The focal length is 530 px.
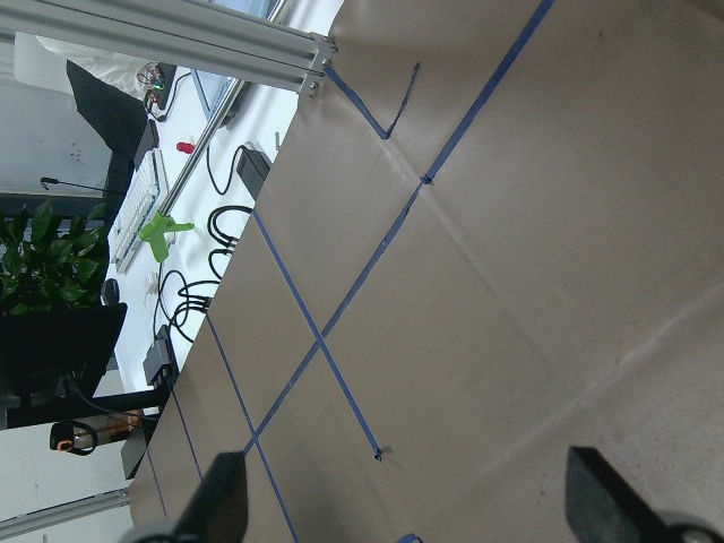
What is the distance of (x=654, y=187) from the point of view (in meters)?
0.35

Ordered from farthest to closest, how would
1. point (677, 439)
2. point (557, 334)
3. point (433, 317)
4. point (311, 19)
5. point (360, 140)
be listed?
point (311, 19)
point (360, 140)
point (433, 317)
point (557, 334)
point (677, 439)

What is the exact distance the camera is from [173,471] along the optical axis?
1059 millimetres

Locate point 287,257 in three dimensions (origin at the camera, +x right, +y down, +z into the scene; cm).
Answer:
(-10.2, -1.9, 69.8)

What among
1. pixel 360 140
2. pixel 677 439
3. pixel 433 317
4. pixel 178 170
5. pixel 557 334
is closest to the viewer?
pixel 677 439

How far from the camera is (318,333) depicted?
0.65 meters

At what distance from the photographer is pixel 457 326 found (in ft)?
1.57

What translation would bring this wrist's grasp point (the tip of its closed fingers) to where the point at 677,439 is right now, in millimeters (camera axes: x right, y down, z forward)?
(193, 52, 182)

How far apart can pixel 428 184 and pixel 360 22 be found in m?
0.21

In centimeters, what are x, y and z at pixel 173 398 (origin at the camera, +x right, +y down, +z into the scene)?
(-37.9, 25.3, 104.5)

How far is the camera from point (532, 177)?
1.371 feet

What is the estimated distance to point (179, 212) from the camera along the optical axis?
3.836 feet

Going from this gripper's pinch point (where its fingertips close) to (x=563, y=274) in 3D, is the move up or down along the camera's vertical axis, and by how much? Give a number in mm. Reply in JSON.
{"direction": "up", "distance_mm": 55}

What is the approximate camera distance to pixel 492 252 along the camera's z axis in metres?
0.45

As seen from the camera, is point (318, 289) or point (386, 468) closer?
point (386, 468)

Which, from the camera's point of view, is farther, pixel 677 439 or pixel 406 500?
pixel 406 500

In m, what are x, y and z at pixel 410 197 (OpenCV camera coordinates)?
(0.045, -0.074, 0.523)

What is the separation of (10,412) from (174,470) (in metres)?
0.36

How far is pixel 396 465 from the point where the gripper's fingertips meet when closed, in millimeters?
416

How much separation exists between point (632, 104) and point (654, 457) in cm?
24.0

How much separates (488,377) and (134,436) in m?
1.09

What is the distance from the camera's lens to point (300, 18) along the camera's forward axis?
2.587ft

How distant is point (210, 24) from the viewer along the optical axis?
0.51 metres

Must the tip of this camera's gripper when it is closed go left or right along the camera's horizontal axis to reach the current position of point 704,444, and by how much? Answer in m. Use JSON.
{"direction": "right", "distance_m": 0.203}

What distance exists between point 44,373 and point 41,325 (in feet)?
0.58

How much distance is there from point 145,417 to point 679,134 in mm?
1200

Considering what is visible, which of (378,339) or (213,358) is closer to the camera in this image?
(378,339)
